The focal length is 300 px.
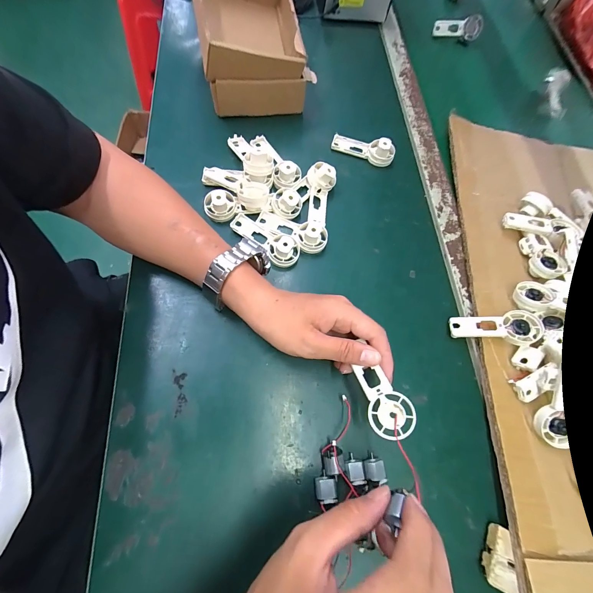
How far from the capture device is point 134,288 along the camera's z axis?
13.56 inches

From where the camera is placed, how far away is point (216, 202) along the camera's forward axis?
371 mm

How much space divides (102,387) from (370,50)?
72.6 cm

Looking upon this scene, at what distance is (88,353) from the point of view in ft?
1.118

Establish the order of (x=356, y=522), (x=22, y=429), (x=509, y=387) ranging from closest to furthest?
1. (x=356, y=522)
2. (x=22, y=429)
3. (x=509, y=387)

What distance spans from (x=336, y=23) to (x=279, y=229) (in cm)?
47.9

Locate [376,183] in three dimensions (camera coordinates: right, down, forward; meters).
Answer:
(0.117, -0.166, 0.437)

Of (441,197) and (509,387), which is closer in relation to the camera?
(509,387)

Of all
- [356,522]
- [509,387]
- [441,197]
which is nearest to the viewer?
[356,522]

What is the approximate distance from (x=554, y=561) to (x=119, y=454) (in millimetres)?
411

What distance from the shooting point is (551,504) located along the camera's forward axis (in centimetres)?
29.0

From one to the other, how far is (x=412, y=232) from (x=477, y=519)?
33.4 centimetres

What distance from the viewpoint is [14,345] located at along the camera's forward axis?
243 mm

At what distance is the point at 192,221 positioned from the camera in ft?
1.036

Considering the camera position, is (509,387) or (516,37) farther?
(516,37)

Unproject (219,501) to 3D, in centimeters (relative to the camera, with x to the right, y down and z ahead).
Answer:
(-7.3, 19.3, 28.3)

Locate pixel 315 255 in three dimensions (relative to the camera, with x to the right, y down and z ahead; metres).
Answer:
(0.025, -0.054, 0.389)

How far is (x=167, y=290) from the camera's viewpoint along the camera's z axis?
1.135ft

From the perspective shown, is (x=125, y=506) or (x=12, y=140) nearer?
(x=12, y=140)

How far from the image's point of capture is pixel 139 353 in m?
0.323

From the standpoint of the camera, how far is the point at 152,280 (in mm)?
347

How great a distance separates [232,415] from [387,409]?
15.6 centimetres

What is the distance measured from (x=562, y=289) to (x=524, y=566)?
0.966ft
